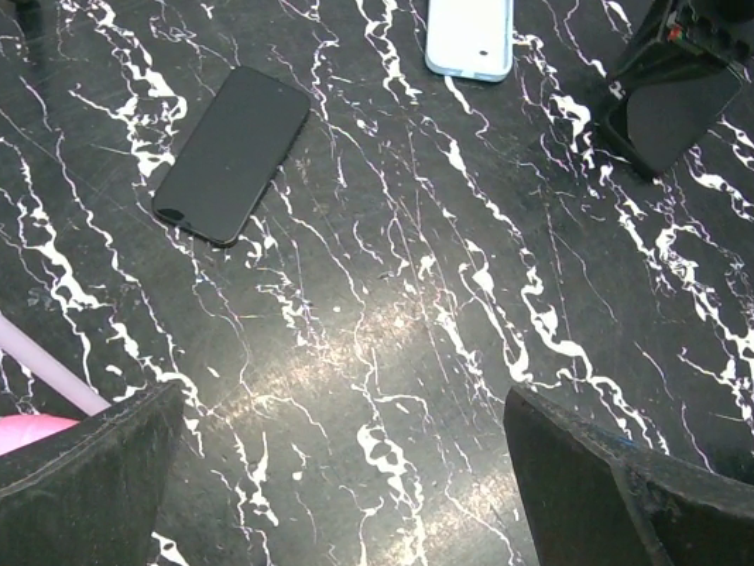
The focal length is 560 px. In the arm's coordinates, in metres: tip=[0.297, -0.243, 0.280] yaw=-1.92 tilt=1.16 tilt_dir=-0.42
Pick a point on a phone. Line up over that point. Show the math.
Phone: pixel (220, 175)
Spot straight below the gripper: (291, 456)
Offset right in the image: about -0.063 m
Offset up in the image: about 0.210 m
Image right, in the arm's axes = (cos(yaw), sin(yaw)) = (cos(-1.92), sin(-1.92)) = (-0.342, -0.940)
Image up, in the arm's axes = (-sin(yaw), cos(yaw)) = (0.940, -0.342)
Move = offset right * image right + offset up * image up = -0.063 * (-0.342, -0.940) + 0.210 * (0.940, -0.342) = (0.219, -0.013) m
Goal = tip + move = (0.297, -0.243) + (0.219, -0.013) = (0.516, -0.256) m
Length of the move = sqrt(0.219^2 + (-0.013)^2) = 0.219 m
Lined up before moving (within 0.02 m)? 0.219 >= 0.02, so no
